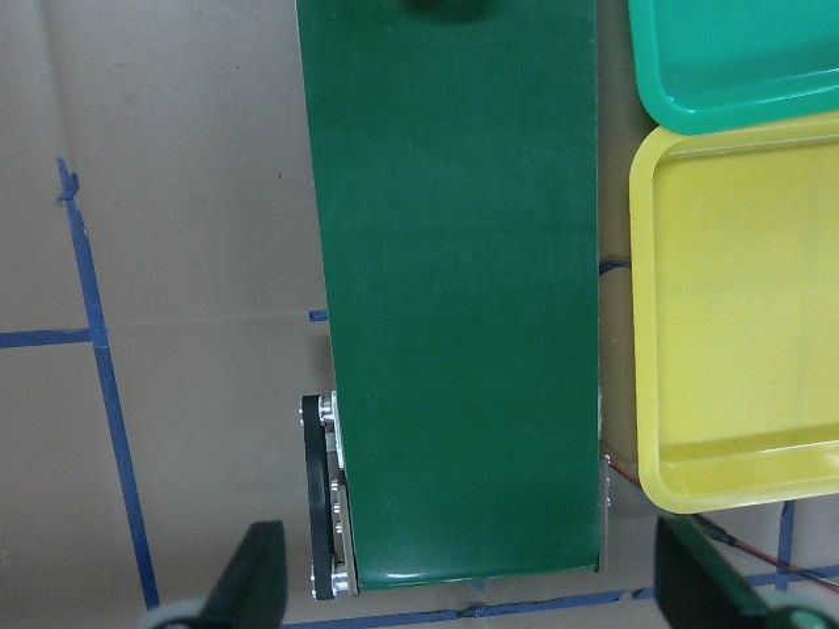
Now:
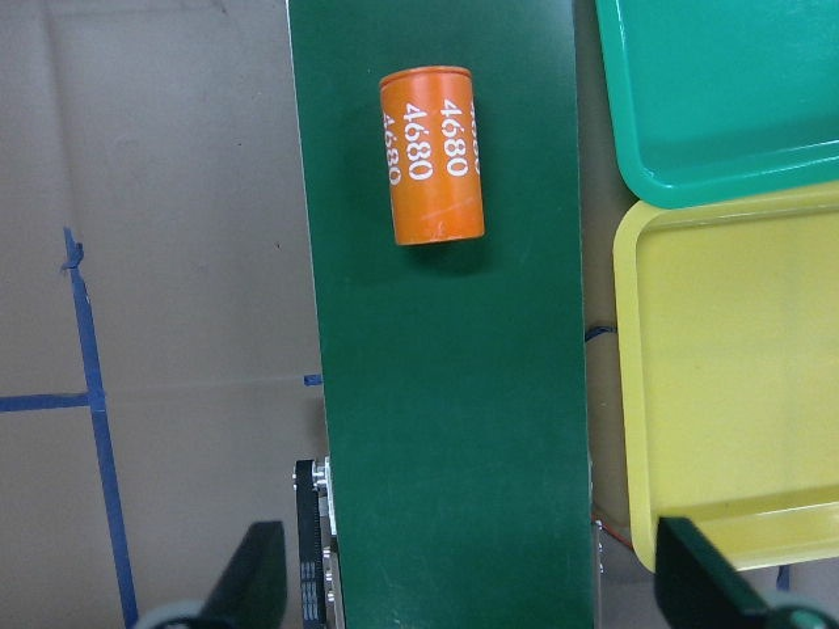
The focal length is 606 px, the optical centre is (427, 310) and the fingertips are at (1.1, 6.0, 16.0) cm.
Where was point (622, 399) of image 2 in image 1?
[633, 335]
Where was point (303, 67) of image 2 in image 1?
out of view
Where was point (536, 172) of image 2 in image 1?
[553, 96]
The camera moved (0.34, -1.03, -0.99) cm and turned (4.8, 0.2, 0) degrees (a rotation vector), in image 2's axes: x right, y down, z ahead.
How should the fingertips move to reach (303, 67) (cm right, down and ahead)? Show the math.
Same point in image 1: out of view, so can't triangulate
Depth by eye ≈ 31.0 cm
Right of the camera = (x − centre x) × depth ÷ focal length = (303 − 427) × 31.0 ÷ 606 = -6.3 cm
Down from the camera = (y − centre y) × depth ÷ focal length = (67 − 310) × 31.0 ÷ 606 = -12.4 cm
Offset = (right, down, depth) − fingertips = (-6.3, -12.4, 31.0) − (1.1, 6.0, 16.0) = (-7.4, -18.4, 15.0) cm
Between the fingers? no
